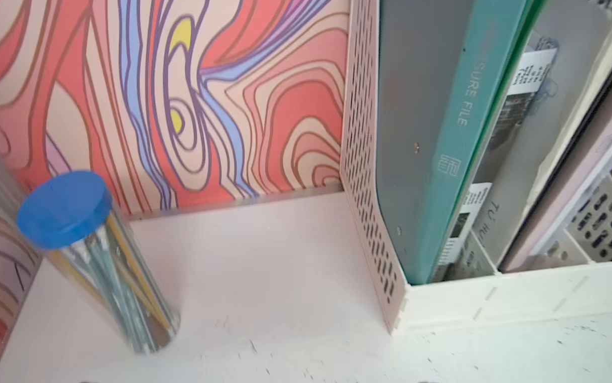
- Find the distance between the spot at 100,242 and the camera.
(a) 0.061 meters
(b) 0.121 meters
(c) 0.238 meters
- c
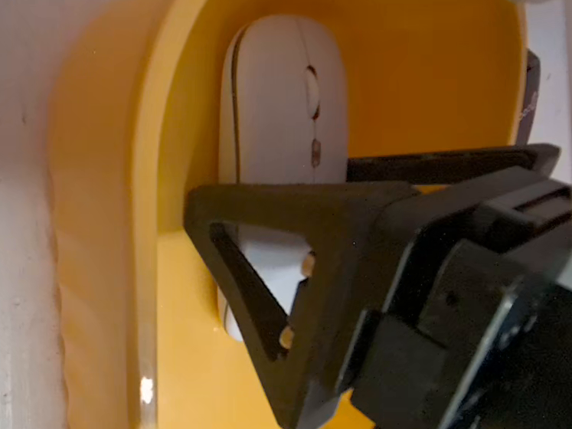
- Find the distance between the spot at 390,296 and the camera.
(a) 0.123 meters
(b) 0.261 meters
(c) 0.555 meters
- a
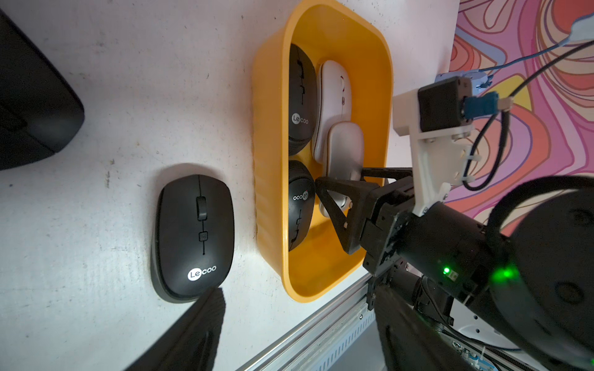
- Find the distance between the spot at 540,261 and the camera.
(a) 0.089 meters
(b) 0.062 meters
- a
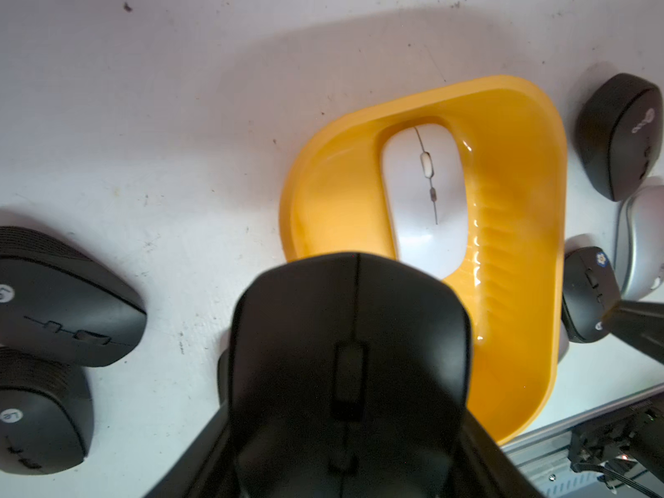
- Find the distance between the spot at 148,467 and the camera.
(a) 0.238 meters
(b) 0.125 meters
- a
